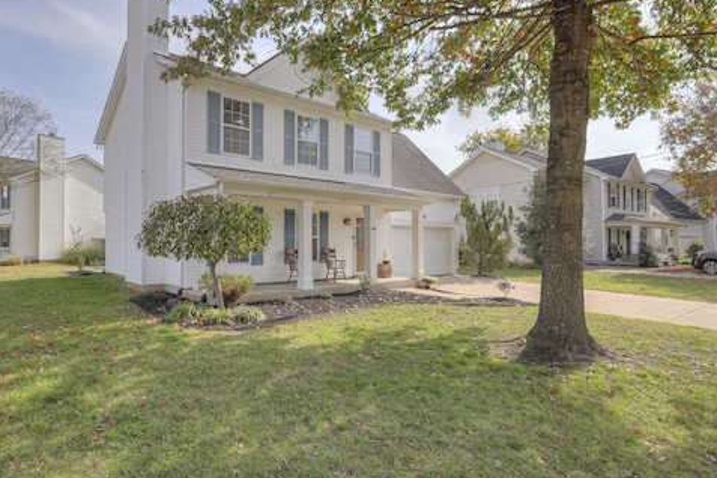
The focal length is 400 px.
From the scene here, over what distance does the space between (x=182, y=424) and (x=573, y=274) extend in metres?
5.55

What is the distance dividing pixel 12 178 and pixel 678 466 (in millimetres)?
30835

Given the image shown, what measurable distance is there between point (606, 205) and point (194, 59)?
92.6 feet

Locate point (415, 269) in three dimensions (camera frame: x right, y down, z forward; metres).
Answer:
(1.93, 1.10, 14.74)

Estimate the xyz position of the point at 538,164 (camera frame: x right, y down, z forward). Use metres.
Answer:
(11.29, -4.78, 27.39)

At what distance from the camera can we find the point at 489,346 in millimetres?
6743

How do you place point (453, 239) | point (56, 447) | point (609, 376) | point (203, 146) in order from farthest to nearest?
point (453, 239)
point (203, 146)
point (609, 376)
point (56, 447)

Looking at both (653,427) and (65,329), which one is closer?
(653,427)

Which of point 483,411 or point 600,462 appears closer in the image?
point 600,462

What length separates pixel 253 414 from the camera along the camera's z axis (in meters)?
3.89

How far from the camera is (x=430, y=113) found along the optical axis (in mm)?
9089

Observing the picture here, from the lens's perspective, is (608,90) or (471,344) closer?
(471,344)

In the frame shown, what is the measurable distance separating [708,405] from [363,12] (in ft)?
21.8

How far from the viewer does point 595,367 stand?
582cm

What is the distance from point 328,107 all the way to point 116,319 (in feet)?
30.7

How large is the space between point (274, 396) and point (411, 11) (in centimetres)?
604

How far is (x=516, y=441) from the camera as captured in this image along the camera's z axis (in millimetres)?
3719

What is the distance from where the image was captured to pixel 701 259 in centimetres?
2096

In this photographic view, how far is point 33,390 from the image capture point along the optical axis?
4098mm

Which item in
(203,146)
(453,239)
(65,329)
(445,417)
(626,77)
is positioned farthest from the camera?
(453,239)

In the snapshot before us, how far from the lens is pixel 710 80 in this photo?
8.36 meters

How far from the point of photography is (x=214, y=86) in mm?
10883

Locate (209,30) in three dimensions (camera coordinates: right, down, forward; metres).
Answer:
(-2.41, -3.33, 6.17)
